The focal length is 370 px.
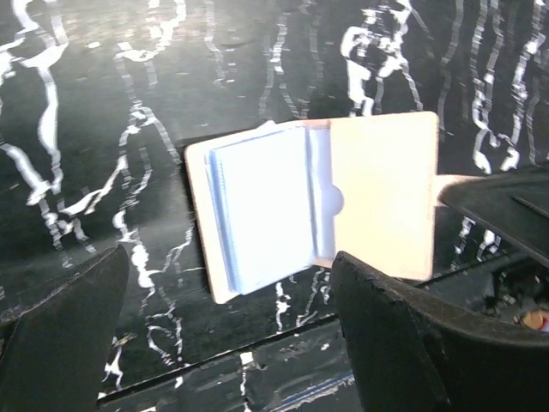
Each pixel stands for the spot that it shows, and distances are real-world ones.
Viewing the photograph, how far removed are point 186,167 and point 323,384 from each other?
9.21 inches

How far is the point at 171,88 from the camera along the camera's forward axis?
199 millimetres

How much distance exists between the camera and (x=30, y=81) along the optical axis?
6.46 inches

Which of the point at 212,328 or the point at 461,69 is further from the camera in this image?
the point at 461,69

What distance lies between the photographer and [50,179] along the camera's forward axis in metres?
0.179

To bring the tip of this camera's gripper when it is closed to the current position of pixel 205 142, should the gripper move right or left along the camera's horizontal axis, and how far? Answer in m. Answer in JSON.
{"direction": "left", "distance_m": 0.021}

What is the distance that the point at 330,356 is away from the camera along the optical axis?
0.327 meters

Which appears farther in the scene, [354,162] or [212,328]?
[212,328]

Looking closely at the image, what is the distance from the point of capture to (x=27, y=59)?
0.529 feet

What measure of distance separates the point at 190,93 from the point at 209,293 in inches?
5.04

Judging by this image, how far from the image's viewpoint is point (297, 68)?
0.235m

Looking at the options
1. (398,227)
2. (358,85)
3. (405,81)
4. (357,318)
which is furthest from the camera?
(405,81)

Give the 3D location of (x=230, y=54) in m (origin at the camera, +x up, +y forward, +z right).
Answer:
(0.087, 0.211, -0.026)

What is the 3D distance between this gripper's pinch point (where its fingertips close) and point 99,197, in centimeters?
9.3

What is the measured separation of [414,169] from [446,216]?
0.496 ft

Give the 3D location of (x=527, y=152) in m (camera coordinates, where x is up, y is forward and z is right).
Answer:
(0.052, 0.386, 0.243)

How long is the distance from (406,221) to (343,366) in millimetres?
172

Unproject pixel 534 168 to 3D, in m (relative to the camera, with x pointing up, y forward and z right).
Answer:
(0.022, 0.238, 0.154)

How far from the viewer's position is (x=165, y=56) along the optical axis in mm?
193

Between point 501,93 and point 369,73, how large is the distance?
6.00 inches

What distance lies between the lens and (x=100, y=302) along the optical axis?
0.365 ft

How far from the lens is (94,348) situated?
0.106 meters

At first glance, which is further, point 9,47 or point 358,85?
point 358,85

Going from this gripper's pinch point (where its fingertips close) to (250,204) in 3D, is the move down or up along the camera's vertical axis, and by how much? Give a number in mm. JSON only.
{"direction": "up", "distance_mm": 20}

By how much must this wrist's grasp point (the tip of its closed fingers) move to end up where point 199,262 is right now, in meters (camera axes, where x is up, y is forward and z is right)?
(-0.017, 0.088, -0.029)

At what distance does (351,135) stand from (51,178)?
0.169 m

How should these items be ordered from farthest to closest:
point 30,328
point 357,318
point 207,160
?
point 207,160, point 357,318, point 30,328
